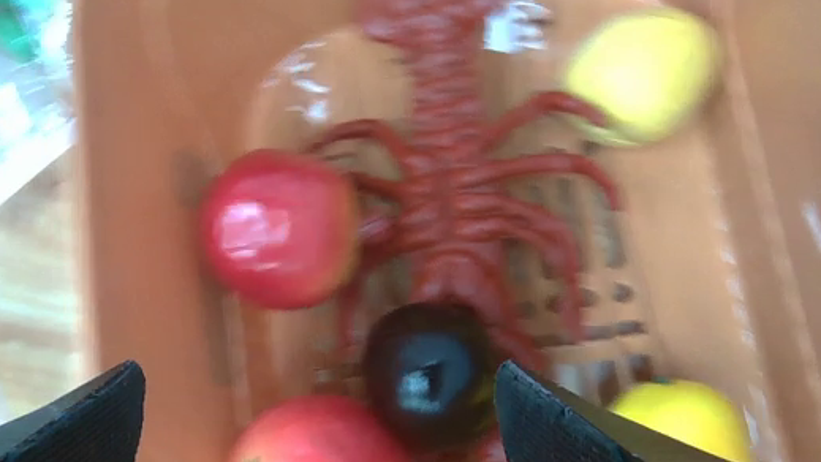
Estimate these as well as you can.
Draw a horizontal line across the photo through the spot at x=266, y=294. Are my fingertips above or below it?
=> below
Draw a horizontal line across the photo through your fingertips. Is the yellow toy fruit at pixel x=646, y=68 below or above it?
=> above
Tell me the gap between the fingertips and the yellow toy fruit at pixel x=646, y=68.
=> 21.0 cm
